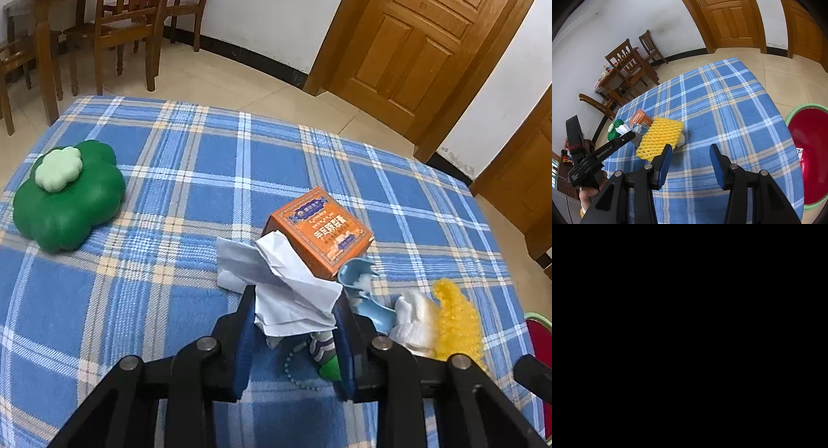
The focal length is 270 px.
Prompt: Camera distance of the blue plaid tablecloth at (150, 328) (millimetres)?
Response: 128 millimeters

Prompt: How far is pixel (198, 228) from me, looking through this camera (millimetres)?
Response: 176 millimeters

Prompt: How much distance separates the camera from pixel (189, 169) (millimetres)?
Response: 206 millimeters

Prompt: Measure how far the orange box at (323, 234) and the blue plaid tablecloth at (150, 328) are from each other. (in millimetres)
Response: 110 millimeters

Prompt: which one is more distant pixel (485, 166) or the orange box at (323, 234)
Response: pixel (485, 166)

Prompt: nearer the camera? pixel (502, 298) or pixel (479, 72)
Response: pixel (502, 298)

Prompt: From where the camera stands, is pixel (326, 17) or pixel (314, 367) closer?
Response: pixel (314, 367)

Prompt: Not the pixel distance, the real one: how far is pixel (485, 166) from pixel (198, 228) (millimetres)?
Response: 1858 millimeters

